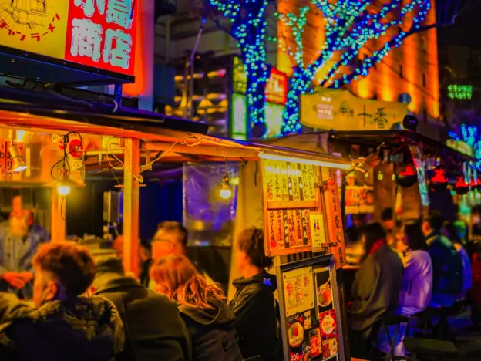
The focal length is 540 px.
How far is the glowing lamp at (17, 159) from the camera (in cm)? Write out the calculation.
Endpoints: (11, 143), (16, 172)
Real size ~ 32.2 cm
Size in pixels = sqrt((16 - 11)**2 + (172 - 143)**2) = 29 px
Depth = focal length * real size / size in pixels = 540 * 32.2 / 29 = 599.6 cm
